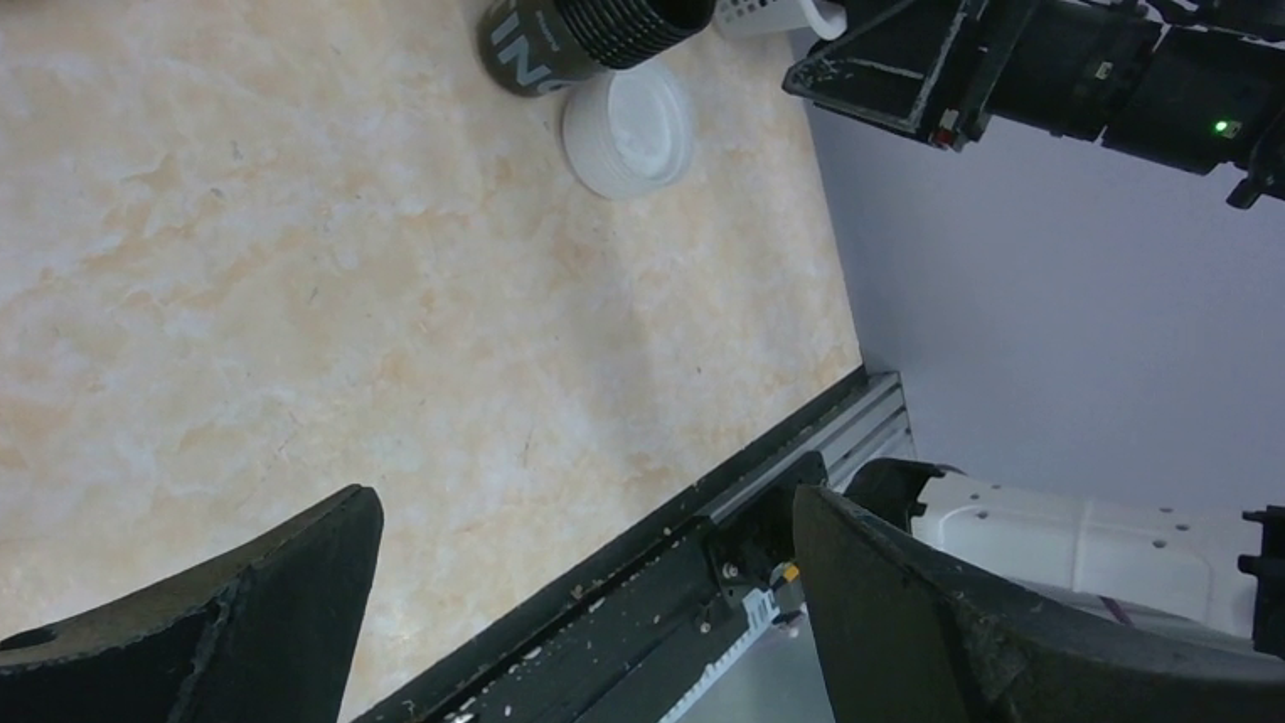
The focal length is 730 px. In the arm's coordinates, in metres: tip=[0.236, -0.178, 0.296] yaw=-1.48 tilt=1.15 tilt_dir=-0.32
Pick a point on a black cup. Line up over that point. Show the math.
Black cup: pixel (548, 41)
Spot straight below the gripper: (206, 494)
Gap right in the picture ≈ 0.152 m
Gap up in the picture ≈ 0.272 m
Picture right, in the arm's axes = (cos(yaw), sin(yaw)) = (cos(-1.48), sin(-1.48)) = (0.091, -0.996)
Picture up, in the arm's axes = (-sin(yaw), cos(yaw)) = (0.996, 0.091)
Move = gap right × picture right + gap up × picture up = 0.152 × (0.091, -0.996) + 0.272 × (0.996, 0.091) = (0.285, -0.127) m
New position = tip + move = (0.236, -0.178) + (0.285, -0.127) = (0.521, -0.305) m
Length of the move = √(0.285² + (-0.127)²) = 0.312 m
Lined up before moving (within 0.02 m)? 0.312 ≥ 0.02, so no
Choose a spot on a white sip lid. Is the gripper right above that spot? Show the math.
White sip lid: pixel (627, 122)
Spot straight below the gripper: (206, 494)
Gap right in the picture ≈ 0.248 m
Gap up in the picture ≈ 0.266 m
Picture right, in the arm's axes = (cos(yaw), sin(yaw)) = (cos(-1.48), sin(-1.48)) = (0.091, -0.996)
Picture up, in the arm's axes = (-sin(yaw), cos(yaw)) = (0.996, 0.091)
Move = gap right × picture right + gap up × picture up = 0.248 × (0.091, -0.996) + 0.266 × (0.996, 0.091) = (0.288, -0.223) m
New position = tip + move = (0.236, -0.178) + (0.288, -0.223) = (0.524, -0.401) m
Length of the move = √(0.288² + (-0.223)²) = 0.364 m
Lined up (within 0.02 m)? 0.364 ≥ 0.02, so no
